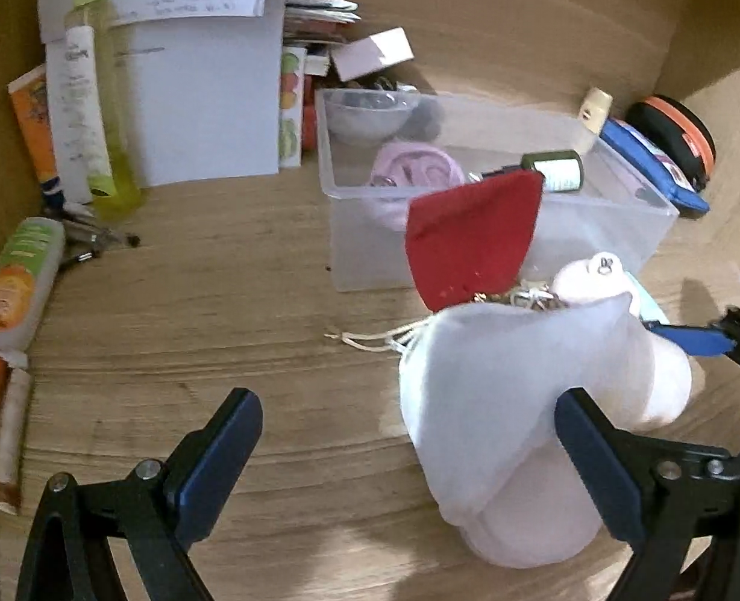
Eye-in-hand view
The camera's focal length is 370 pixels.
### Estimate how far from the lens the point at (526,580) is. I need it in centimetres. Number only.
11.7

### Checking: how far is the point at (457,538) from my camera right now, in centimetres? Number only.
13.3

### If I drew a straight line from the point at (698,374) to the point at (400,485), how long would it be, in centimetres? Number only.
24.2

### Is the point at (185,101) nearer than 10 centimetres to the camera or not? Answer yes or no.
No

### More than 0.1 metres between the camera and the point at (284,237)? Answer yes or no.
Yes

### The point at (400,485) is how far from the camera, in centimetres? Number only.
15.0

